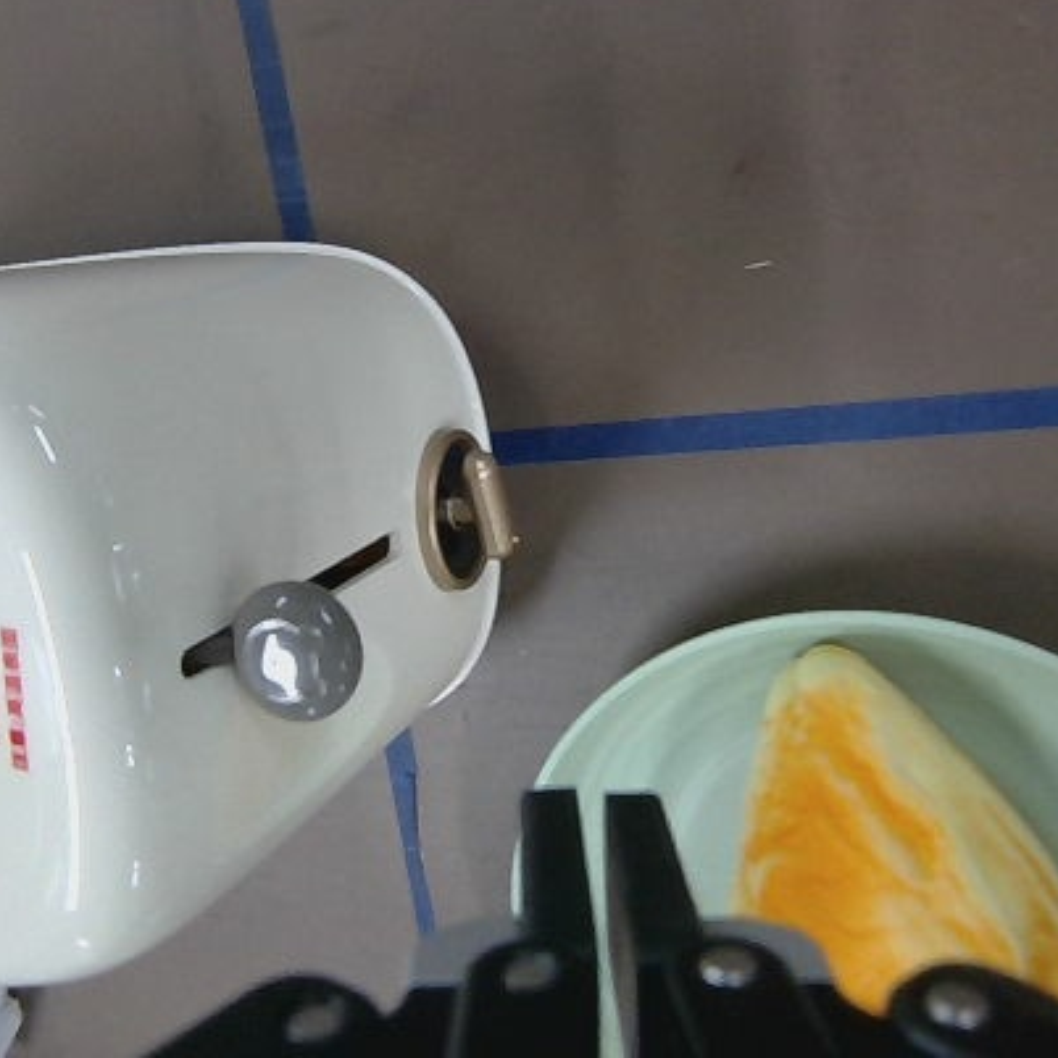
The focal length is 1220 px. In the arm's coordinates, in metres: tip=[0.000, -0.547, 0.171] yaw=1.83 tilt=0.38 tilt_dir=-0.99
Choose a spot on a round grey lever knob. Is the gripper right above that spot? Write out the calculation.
Round grey lever knob: at (296, 635)
Where the gripper would land: (781, 513)
Offset right in the picture ≈ -0.062 m
Offset up in the picture ≈ 0.013 m (measured in the arm's xy plane; from this camera angle, the point appears below the landing spot)
Picture right, in the arm's axes = (cos(yaw), sin(yaw)) = (cos(1.83), sin(1.83)) = (-0.256, 0.967)
Picture up, in the arm's axes = (-sin(yaw), cos(yaw)) = (-0.967, -0.256)
Move = offset right × picture right + offset up × picture up = -0.062 × (-0.256, 0.967) + 0.013 × (-0.967, -0.256) = (0.003, -0.063) m
Goal = tip + move = (0.000, -0.547) + (0.003, -0.063) = (0.003, -0.610) m
Distance to move = √(0.003² + (-0.063)²) = 0.063 m
Lined up (within 0.02 m)? 0.063 ≥ 0.02, so no
